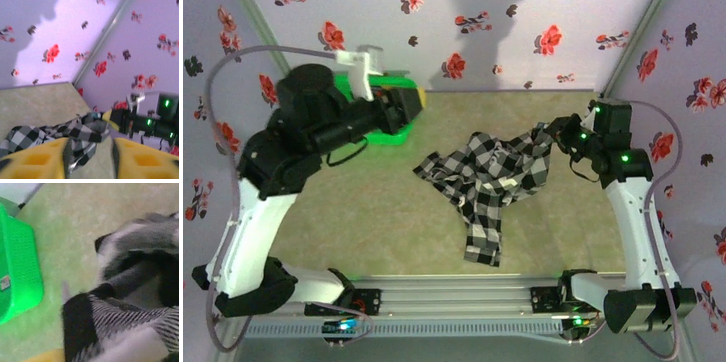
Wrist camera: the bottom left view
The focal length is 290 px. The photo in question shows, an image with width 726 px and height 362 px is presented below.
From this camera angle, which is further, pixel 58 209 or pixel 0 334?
pixel 0 334

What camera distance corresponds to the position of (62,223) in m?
0.595

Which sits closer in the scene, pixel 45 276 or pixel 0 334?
pixel 45 276

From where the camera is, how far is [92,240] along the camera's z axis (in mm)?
532

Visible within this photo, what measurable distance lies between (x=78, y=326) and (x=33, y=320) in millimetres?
594

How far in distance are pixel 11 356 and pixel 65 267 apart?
29.0cm

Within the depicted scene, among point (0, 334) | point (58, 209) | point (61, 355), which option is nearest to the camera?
point (61, 355)

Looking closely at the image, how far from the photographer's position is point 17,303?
55.1cm

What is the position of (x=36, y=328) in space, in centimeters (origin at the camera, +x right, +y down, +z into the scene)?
(-11.8, 12.1, 64.7)

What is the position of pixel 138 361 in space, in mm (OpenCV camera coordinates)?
(11, 20, 69)

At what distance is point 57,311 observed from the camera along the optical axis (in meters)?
0.596

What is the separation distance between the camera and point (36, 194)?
67.1 cm

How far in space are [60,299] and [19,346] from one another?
19.1cm

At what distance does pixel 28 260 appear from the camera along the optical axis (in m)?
0.607

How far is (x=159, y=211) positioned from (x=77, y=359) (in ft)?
1.279

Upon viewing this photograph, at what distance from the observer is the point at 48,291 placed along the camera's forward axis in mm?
618

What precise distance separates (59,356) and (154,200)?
1.292ft

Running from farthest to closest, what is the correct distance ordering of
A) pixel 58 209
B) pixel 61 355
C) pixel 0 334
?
pixel 0 334 > pixel 58 209 > pixel 61 355

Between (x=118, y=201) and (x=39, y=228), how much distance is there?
0.239 m

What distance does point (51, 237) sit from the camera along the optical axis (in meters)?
0.621

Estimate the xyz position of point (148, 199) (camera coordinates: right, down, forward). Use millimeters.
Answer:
(91, -113, 445)

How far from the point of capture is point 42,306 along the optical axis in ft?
2.080
